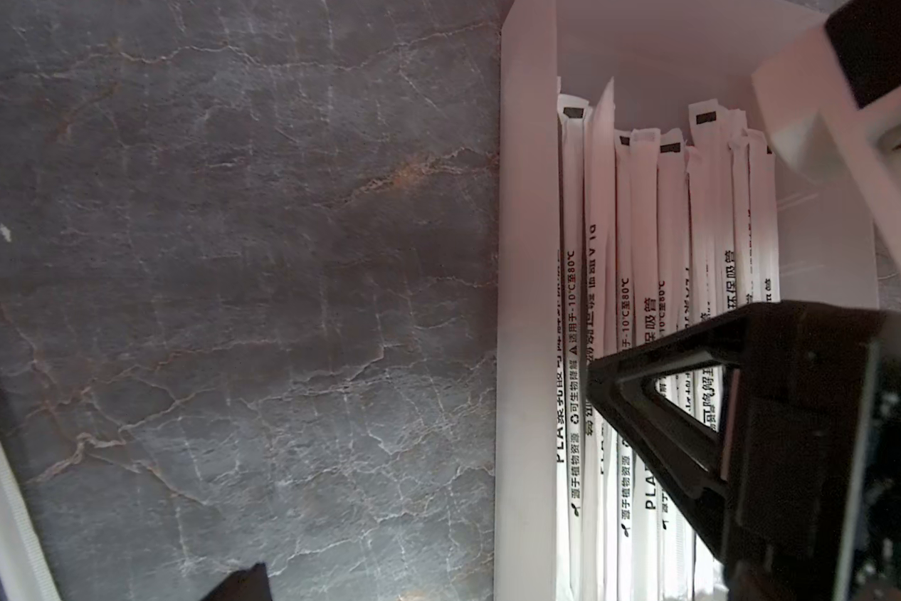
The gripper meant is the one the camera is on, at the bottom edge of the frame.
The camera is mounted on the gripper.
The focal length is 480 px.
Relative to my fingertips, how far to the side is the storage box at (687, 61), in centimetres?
10.8 centimetres right or so.

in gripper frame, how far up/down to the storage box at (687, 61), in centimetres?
Shift 8.7 centimetres up.

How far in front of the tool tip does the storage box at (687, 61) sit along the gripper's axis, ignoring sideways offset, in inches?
About 9.3 inches, forward only.

